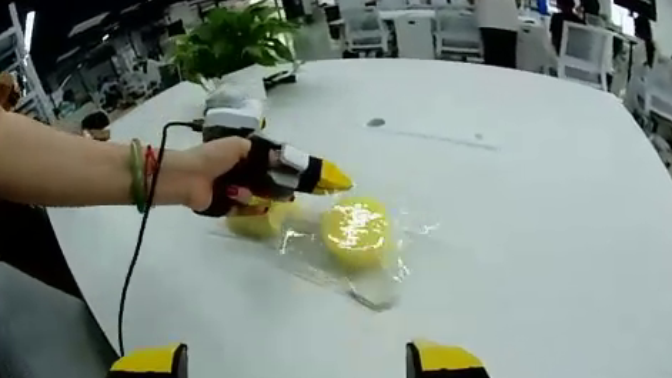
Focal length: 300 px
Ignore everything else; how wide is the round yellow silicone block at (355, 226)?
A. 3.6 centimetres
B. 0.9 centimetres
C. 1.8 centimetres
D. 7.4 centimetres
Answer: D.
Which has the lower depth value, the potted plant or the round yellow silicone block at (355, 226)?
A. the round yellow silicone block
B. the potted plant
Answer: A.
